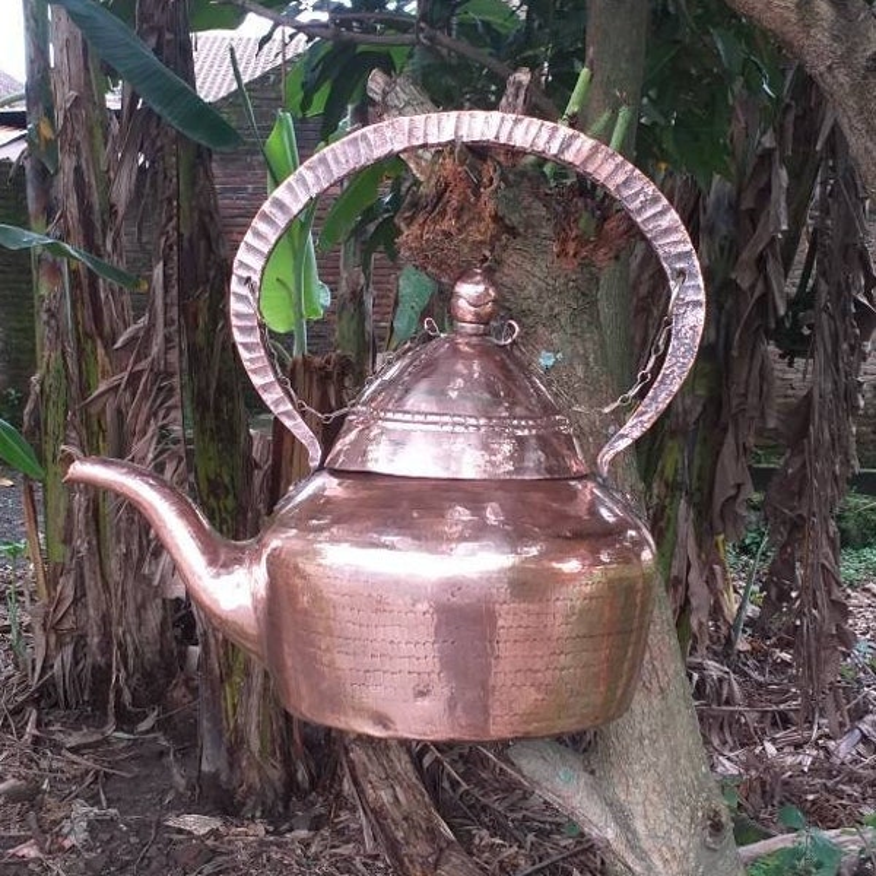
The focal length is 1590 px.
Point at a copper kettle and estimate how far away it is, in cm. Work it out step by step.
Pixel: (440, 501)
Edge pixels: (396, 733), (510, 116)
Size in the image = √((510 - 396)² + (733 - 116)²) = 627 px
Physical size ≈ 43.7 cm
Distance from the camera = focal length × physical size / size in the image = 1590 × 43.7 / 627 = 110.8 cm
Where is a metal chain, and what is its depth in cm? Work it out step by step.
Pixel: (653, 354)
Edge pixels: (611, 412), (685, 275)
Size in the image = √((685 - 611)² + (412 - 275)²) = 156 px
Physical size ≈ 11.8 cm
Distance from the camera = focal length × physical size / size in the image = 1590 × 11.8 / 156 = 120.3 cm
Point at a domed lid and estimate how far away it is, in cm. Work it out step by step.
Pixel: (460, 409)
Edge pixels: (346, 421), (551, 400)
Size in the image = √((551 - 346)² + (421 - 400)²) = 206 px
Physical size ≈ 14.8 cm
Distance from the camera = focal length × physical size / size in the image = 1590 × 14.8 / 206 = 114.2 cm
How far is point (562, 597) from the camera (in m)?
1.070
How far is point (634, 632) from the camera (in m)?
1.131
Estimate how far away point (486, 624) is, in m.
1.053
